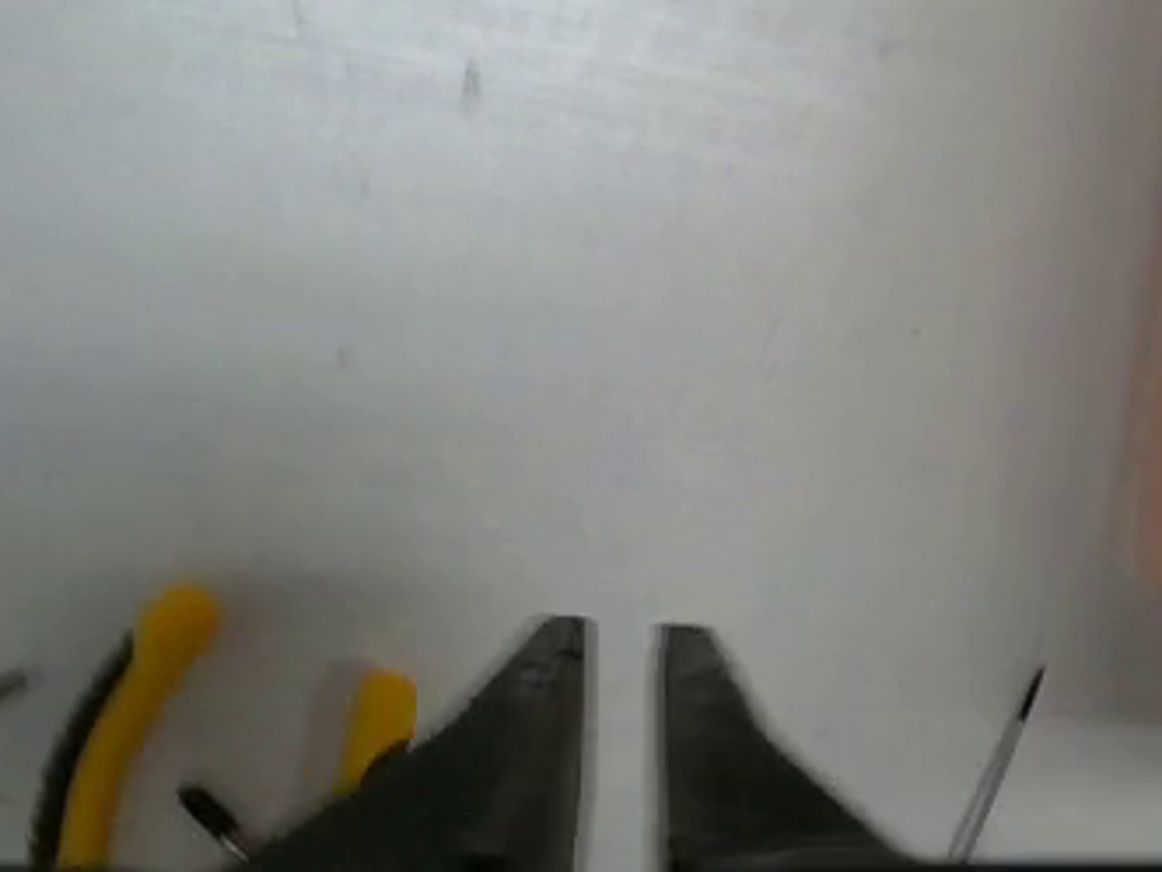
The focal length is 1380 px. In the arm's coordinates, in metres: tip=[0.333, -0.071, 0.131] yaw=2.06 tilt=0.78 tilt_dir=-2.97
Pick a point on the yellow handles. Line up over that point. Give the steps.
Yellow handles: pixel (120, 698)
Where the gripper would land: (463, 502)
Error right in the image ~ -0.061 m
Error up in the image ~ -0.031 m
Image right, in the arm's axes = (cos(yaw), sin(yaw)) = (cos(2.06), sin(2.06)) = (-0.470, 0.883)
Image up, in the arm's axes = (-sin(yaw), cos(yaw)) = (-0.883, -0.470)
Move = error right * image right + error up * image up = -0.061 * (-0.470, 0.883) + (-0.031) * (-0.883, -0.470) = (0.056, -0.039) m
Target = tip + move = (0.333, -0.071) + (0.056, -0.039) = (0.389, -0.110) m
Length of the move = sqrt(0.056**2 + (-0.039)**2) = 0.068 m
Lined up to begin with (within 0.02 m)? 0.068 >= 0.02, so no
